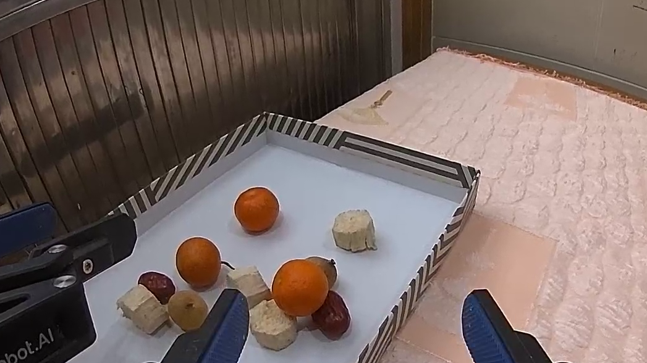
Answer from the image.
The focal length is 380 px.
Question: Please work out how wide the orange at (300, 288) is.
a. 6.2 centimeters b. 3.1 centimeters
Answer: b. 3.1 centimeters

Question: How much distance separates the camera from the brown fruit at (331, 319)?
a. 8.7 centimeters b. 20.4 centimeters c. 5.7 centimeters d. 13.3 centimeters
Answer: b. 20.4 centimeters

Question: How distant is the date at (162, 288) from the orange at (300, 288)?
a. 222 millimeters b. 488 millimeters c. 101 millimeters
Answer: c. 101 millimeters

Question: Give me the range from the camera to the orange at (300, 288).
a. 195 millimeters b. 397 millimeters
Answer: a. 195 millimeters

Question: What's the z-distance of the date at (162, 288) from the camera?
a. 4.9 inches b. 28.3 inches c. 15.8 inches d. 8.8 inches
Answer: d. 8.8 inches

